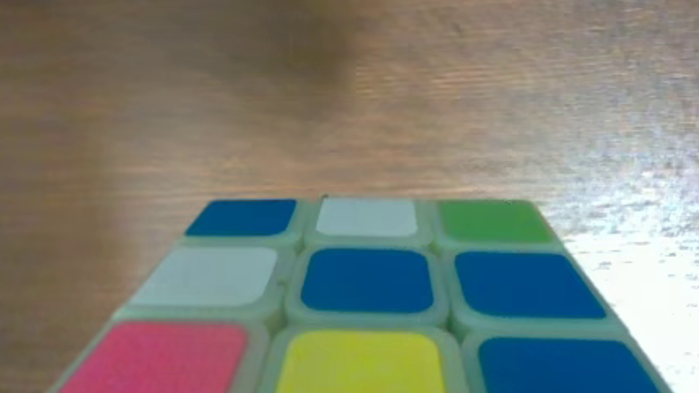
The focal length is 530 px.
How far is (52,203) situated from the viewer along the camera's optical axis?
0.579ft

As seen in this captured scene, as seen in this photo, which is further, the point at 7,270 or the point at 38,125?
the point at 7,270

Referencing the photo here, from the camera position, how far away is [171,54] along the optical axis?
15.0 centimetres

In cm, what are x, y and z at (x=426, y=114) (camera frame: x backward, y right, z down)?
(-14.9, 2.2, -2.3)

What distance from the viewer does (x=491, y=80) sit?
14.3 cm

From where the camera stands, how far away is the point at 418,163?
0.511ft

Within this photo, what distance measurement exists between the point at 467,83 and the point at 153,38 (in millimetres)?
89

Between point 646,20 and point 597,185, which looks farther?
point 597,185

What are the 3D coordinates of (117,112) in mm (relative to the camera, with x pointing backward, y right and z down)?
(-159, -70, -25)

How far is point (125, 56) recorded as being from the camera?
15.2 centimetres

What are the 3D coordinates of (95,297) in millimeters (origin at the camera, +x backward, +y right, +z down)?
(-192, -92, 37)

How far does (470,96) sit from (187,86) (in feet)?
0.267

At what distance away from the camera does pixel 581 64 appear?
0.139 meters

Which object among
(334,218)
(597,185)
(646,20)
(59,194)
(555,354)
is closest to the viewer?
(555,354)

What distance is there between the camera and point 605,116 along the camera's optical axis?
0.144 meters

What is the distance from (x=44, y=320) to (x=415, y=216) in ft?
0.558

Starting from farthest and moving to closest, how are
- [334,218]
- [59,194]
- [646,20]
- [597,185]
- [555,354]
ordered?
[59,194] → [597,185] → [646,20] → [334,218] → [555,354]

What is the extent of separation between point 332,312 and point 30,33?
13.9 centimetres

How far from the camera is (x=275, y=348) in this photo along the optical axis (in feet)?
0.201

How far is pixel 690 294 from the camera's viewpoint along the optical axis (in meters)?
0.165

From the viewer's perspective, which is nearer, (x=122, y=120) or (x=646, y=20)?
(x=646, y=20)

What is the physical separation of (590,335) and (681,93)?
0.105m
